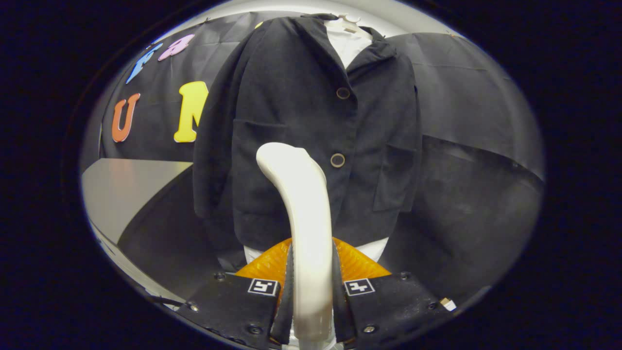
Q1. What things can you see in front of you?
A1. I can see a dark buttoned jacket, a curved white object, colorful letters on a dark backdrop, and my gripper with its orange parts and square markers.

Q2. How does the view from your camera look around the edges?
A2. Black, with a rounded fisheye border

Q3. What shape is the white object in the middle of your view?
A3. It is long and curved, with a rounded end at the top.

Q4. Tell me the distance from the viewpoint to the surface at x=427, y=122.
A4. 392 millimeters

